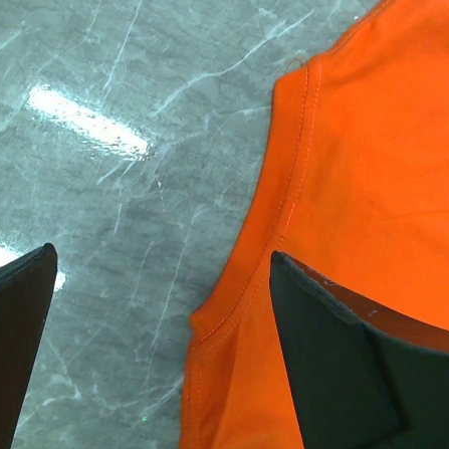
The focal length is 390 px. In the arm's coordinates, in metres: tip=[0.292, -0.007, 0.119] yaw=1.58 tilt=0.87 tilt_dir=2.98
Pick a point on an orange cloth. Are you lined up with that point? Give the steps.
Orange cloth: pixel (378, 189)
Spot straight below the gripper: (137, 234)
Offset right in the image: about 0.169 m
Offset up in the image: about 0.031 m
Image right, in the arm's axes = (cos(yaw), sin(yaw)) = (cos(1.58), sin(1.58)) = (-0.009, 1.000)
Image up, in the arm's axes = (-sin(yaw), cos(yaw)) = (-1.000, -0.009)
Move = offset right * image right + offset up * image up = 0.169 * (-0.009, 1.000) + 0.031 * (-1.000, -0.009) = (-0.033, 0.169) m
New position = tip + move = (0.292, -0.007) + (-0.033, 0.169) = (0.259, 0.162) m
Distance to move = sqrt((-0.033)^2 + 0.169^2) = 0.172 m
Lined up (within 0.02 m)? 0.172 >= 0.02, so no
